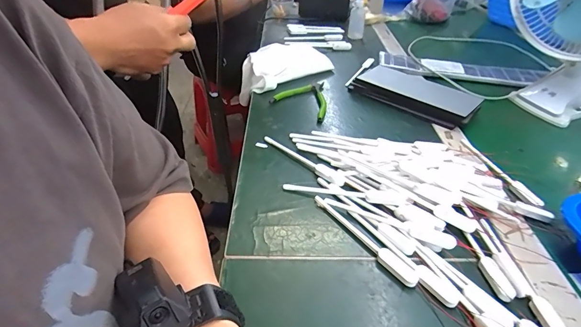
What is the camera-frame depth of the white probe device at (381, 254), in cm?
37.8
